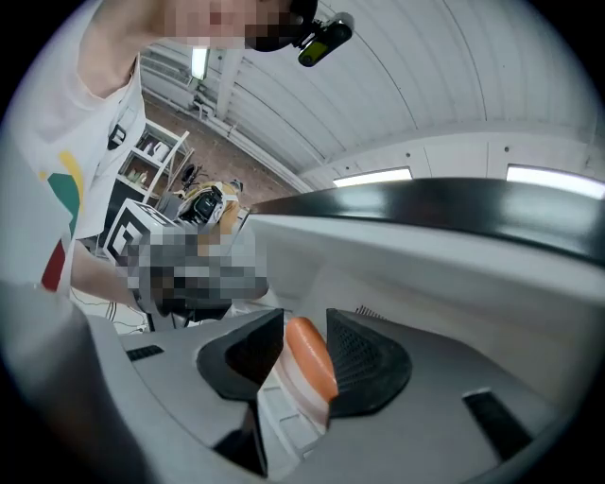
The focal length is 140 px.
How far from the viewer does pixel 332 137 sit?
176.7cm

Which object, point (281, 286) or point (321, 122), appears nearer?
point (281, 286)

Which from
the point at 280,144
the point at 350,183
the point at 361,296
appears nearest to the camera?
the point at 361,296

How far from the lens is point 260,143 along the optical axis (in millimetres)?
2539

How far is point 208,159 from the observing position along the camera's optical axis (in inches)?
82.71

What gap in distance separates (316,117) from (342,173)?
1098 millimetres

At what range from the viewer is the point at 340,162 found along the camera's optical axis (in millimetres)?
1924

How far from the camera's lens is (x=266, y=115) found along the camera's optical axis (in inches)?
70.60

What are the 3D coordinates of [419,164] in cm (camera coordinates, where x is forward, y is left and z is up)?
(142.3, -150.0, 98.9)

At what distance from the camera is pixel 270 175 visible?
281.5 cm

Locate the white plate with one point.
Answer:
[283, 396]

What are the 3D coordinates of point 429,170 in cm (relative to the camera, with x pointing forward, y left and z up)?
(139.4, -165.0, 92.4)

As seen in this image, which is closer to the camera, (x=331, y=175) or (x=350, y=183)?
(x=350, y=183)

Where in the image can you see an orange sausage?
(309, 357)

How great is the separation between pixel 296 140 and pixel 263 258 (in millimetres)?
2335

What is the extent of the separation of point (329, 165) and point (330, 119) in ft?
2.368

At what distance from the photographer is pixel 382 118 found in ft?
3.799

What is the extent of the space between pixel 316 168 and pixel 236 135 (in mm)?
1531

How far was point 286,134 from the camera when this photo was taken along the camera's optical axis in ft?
6.811
